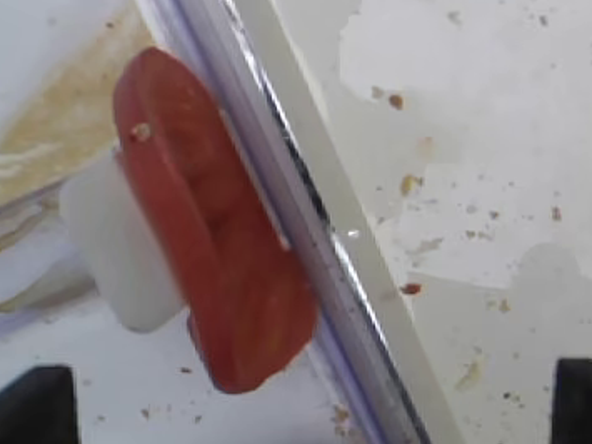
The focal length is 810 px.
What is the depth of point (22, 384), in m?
0.11
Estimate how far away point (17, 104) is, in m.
0.22
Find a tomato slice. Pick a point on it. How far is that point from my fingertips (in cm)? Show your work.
Where the fingertips would meet: pixel (317, 420), depth: about 12.1 cm
Tomato slice: pixel (247, 291), depth: about 19.5 cm
Forward = object depth - fingertip depth = 19.5 - 12.1 = 7.4 cm
Right of the fingertips: about -1.6 cm
Down from the fingertips: about -1.4 cm
Total distance = sqrt(forward^2 + right^2 + down^2) = sqrt(7.4^2 + (-1.6)^2 + (-1.4)^2) = 7.7 cm
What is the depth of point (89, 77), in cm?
22.3
